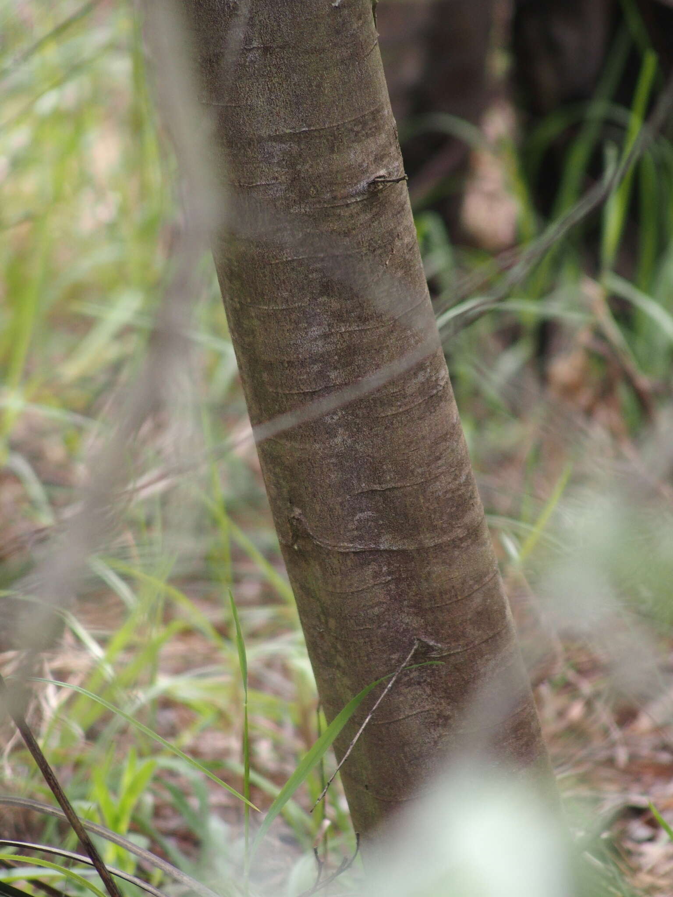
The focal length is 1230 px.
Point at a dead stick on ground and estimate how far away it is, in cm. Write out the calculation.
Location: (366, 722)
Endpoints: (310, 810), (416, 640)
Size in the image = sqrt((416 - 310)**2 + (810 - 640)**2) = 200 px
Physical size ~ 10.5 cm
Depth = focal length * physical size / size in the image = 1230 * 10.5 / 200 = 64.6 cm
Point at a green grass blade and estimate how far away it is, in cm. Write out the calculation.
Location: (245, 731)
Endpoints: (229, 591), (245, 887)
Size in the image = sqrt((245 - 229)**2 + (887 - 591)**2) = 296 px
Physical size ~ 15.6 cm
Depth = focal length * physical size / size in the image = 1230 * 15.6 / 296 = 64.8 cm
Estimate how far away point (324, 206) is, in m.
0.588
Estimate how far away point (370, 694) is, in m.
0.659
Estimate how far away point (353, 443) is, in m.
0.620
